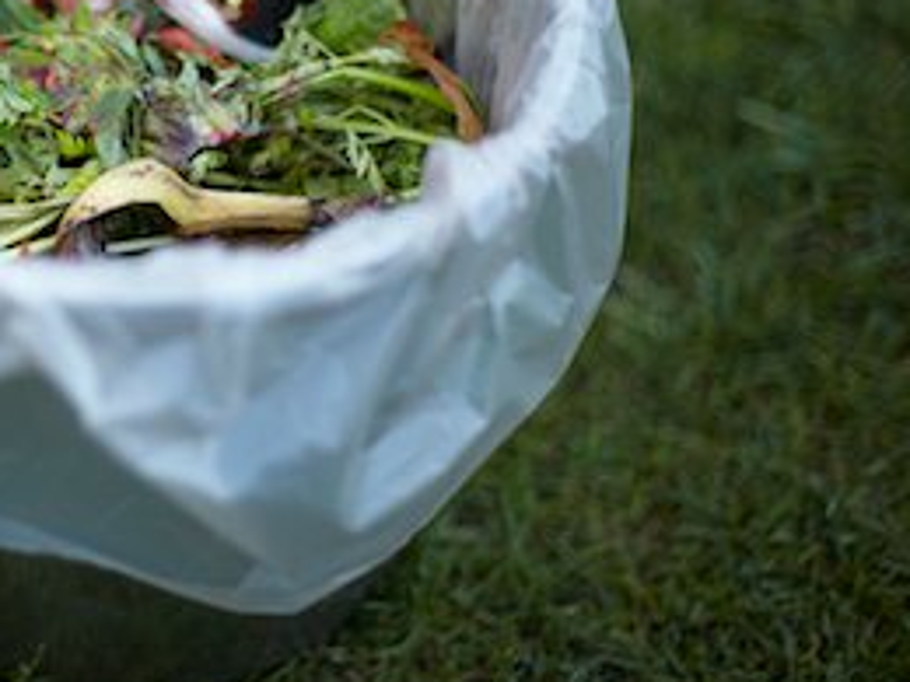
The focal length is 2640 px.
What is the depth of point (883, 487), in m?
1.145
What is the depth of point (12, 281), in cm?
79.4
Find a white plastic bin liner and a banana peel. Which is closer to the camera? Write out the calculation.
White plastic bin liner: pixel (180, 337), depth ≈ 80.0 cm
Banana peel: pixel (180, 208), depth ≈ 90.9 cm
Comparison: 80.0 < 90.9
Closer: white plastic bin liner
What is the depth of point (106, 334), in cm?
79.8
